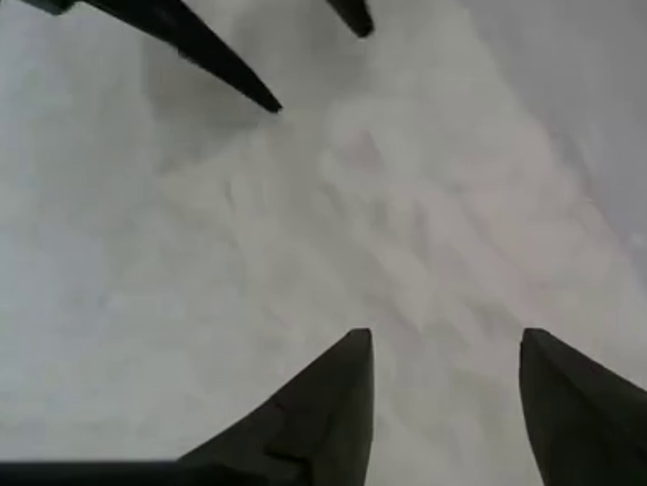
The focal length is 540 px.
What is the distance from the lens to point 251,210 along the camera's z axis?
0.685ft

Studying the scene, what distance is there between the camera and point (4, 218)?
23.6 centimetres

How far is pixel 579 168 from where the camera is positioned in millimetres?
184

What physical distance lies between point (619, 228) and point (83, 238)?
0.199 meters

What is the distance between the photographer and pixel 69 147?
0.243m

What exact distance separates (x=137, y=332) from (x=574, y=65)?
0.635 ft

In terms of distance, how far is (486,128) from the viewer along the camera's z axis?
200 millimetres

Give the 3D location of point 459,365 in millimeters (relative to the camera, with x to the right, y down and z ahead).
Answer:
(44, 39, 167)

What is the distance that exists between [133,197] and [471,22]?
0.156 meters

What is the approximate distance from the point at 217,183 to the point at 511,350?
0.127m

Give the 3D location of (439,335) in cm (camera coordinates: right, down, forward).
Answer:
(3.8, 3.0, 17.2)

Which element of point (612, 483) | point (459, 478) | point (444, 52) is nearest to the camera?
point (612, 483)

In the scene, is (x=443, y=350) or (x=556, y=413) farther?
(x=443, y=350)

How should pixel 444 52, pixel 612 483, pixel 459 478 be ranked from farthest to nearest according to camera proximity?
pixel 444 52
pixel 459 478
pixel 612 483

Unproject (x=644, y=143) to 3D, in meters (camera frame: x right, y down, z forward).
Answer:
(0.116, -0.036, 0.182)

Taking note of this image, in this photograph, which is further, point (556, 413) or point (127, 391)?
point (127, 391)

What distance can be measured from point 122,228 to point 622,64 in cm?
20.5

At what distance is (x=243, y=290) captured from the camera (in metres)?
0.197

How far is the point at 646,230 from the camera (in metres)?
0.169

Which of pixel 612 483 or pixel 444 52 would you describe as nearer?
pixel 612 483

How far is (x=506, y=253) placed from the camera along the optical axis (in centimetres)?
17.8

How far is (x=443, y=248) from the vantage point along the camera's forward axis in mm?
184

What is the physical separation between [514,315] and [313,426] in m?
0.121
